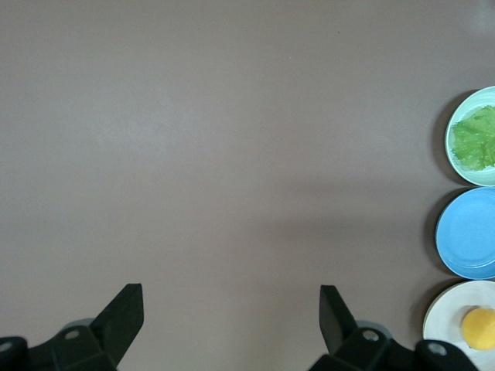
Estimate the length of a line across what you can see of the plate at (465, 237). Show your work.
Real size: about 18.3 cm
Opposite edges: (465, 192), (465, 277)
Apparent size = 277 - 192 = 85 px
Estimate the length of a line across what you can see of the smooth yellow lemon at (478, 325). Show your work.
Real size: about 8.3 cm
Opposite edges: (478, 308), (478, 349)
Apparent size = 349 - 308 = 41 px
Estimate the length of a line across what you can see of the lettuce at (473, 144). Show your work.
Real size: about 11.2 cm
Opposite edges: (473, 114), (473, 169)
Apparent size = 169 - 114 = 55 px
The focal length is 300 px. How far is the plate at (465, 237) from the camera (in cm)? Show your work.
Depth = focal length * real size / apparent size = 300 * 18.3 / 85 = 64.6 cm
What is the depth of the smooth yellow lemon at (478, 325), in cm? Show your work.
Depth = focal length * real size / apparent size = 300 * 8.3 / 41 = 60.7 cm
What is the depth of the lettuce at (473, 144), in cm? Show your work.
Depth = focal length * real size / apparent size = 300 * 11.2 / 55 = 61.1 cm
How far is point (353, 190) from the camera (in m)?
0.63
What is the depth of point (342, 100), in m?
0.60
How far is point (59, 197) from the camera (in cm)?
61.6
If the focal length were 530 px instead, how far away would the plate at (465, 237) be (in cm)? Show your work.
Depth = focal length * real size / apparent size = 530 * 18.3 / 85 = 114.1 cm
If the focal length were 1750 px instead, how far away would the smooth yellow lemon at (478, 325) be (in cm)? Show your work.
Depth = focal length * real size / apparent size = 1750 * 8.3 / 41 = 354.3 cm
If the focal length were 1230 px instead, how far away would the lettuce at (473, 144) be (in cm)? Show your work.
Depth = focal length * real size / apparent size = 1230 * 11.2 / 55 = 250.5 cm
